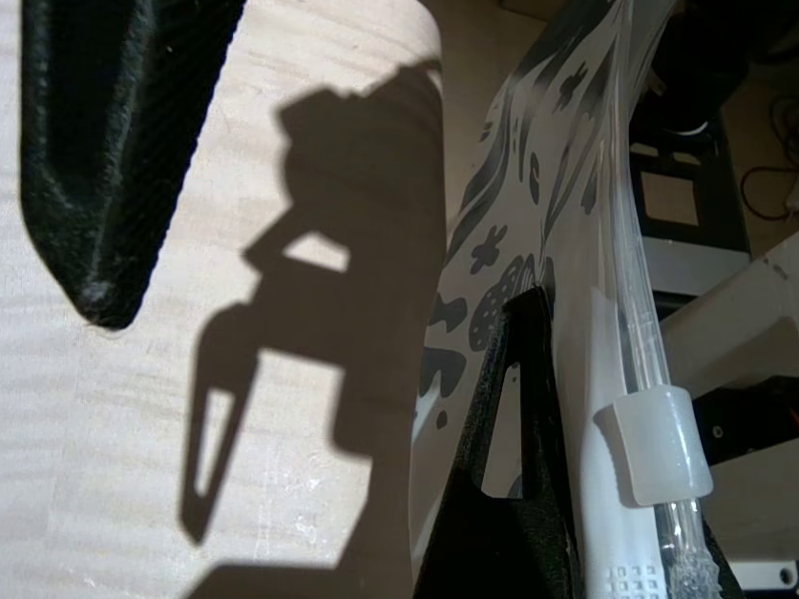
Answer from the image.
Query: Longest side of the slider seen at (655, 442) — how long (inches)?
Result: It's about 0.5 in long.
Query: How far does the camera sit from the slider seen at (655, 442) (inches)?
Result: 2.6 in or so.
